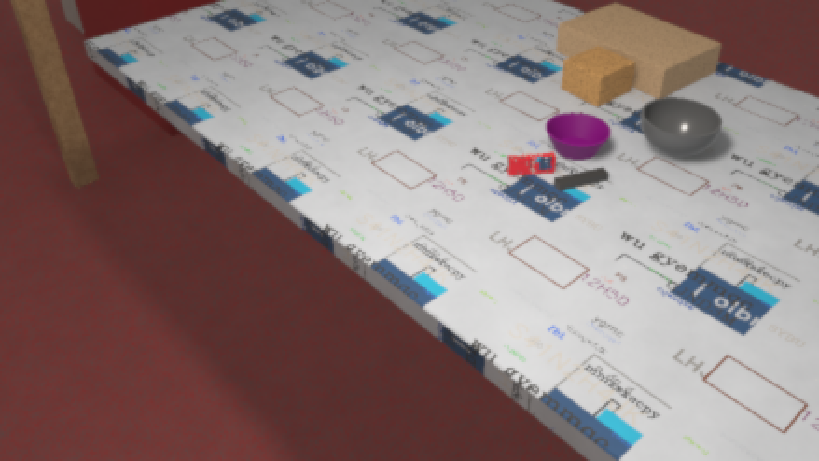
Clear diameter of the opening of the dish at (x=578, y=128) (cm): 8 cm
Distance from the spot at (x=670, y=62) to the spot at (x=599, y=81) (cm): 12 cm
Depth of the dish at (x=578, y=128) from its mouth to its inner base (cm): 3 cm
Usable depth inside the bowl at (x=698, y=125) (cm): 5 cm
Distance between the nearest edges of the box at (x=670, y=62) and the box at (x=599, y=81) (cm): 1 cm
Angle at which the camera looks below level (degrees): 39°
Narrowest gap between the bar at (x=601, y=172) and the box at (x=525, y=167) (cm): 2 cm
